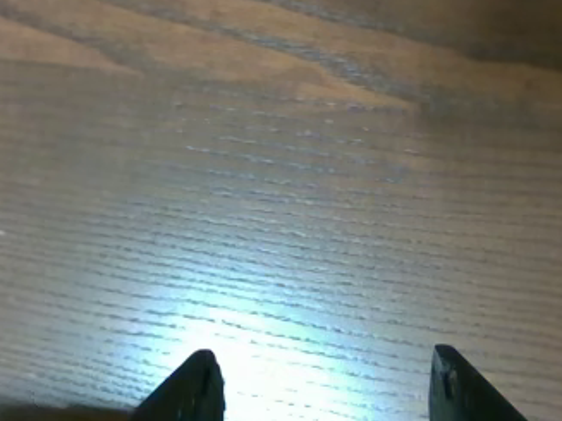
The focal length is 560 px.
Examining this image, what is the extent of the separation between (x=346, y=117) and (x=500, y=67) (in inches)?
2.18

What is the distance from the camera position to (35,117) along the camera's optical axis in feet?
0.711

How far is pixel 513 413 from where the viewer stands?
69 millimetres

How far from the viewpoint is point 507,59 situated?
0.183m

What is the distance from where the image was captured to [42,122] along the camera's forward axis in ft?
0.711

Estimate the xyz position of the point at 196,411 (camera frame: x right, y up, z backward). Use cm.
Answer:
(-1.1, -2.7, -7.8)

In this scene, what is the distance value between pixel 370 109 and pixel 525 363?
0.106m

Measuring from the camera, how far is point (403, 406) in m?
0.204

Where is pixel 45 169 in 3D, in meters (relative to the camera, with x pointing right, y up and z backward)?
(-0.090, 0.016, -0.219)

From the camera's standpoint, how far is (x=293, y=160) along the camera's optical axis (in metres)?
0.201

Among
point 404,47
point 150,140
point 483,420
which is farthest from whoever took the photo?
point 150,140

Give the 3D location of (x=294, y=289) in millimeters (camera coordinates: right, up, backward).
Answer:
(5, -29, -206)

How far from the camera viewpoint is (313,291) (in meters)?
0.205

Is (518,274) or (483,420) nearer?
(483,420)

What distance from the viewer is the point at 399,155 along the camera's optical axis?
0.636 ft

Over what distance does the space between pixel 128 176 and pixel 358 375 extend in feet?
0.372

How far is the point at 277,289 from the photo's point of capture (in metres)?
0.207

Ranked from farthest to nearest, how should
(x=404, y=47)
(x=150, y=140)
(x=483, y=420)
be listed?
(x=150, y=140) > (x=404, y=47) > (x=483, y=420)

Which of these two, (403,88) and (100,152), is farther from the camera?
(100,152)

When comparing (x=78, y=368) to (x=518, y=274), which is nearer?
(x=518, y=274)

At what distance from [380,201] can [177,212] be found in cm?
7.5

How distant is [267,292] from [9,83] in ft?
0.416

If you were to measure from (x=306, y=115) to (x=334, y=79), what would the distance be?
0.016 meters
